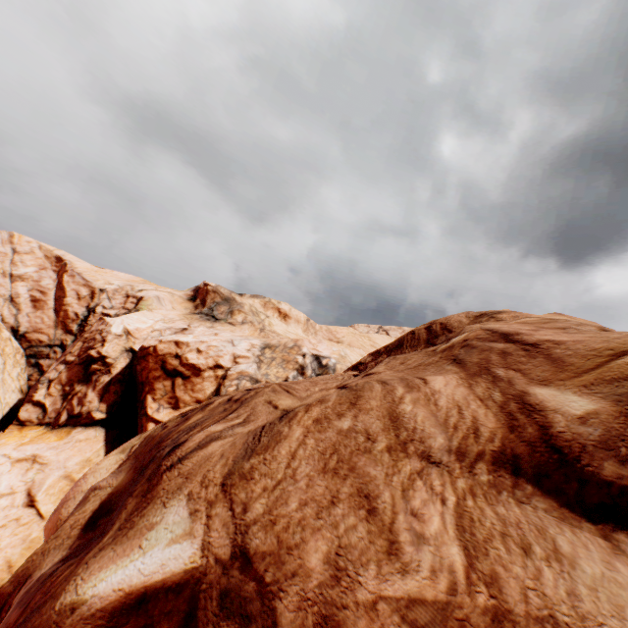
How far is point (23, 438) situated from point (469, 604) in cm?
2982

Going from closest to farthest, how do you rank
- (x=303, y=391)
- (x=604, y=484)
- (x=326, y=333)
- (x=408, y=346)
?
(x=604, y=484) < (x=303, y=391) < (x=408, y=346) < (x=326, y=333)

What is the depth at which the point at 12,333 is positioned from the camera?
31656 millimetres

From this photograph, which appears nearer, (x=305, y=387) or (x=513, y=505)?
(x=513, y=505)

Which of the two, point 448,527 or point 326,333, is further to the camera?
point 326,333

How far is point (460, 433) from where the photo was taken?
491cm

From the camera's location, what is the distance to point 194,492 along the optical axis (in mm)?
4719

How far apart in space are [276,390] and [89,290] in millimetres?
34452

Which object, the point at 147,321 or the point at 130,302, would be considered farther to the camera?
the point at 130,302

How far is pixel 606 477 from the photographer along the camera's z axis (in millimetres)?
4047

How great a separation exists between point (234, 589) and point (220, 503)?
1.03 meters

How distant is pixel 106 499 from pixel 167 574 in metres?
6.52

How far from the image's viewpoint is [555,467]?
170 inches

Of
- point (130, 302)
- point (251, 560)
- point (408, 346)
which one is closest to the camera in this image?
point (251, 560)

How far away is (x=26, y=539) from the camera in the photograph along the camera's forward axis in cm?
1825

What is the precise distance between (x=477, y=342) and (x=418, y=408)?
11.7ft

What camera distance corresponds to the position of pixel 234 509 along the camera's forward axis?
4.25m

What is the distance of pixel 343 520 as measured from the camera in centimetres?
393

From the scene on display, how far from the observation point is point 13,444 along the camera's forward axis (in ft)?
69.5

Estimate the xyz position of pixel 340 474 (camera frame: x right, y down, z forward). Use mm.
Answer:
(381, 2267, 4438)

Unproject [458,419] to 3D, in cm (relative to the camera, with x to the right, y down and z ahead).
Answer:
(235, 172, 511)

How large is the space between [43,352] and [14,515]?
18273mm

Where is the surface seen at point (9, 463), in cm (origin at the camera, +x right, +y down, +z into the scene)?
(-1930, 948, 1989)
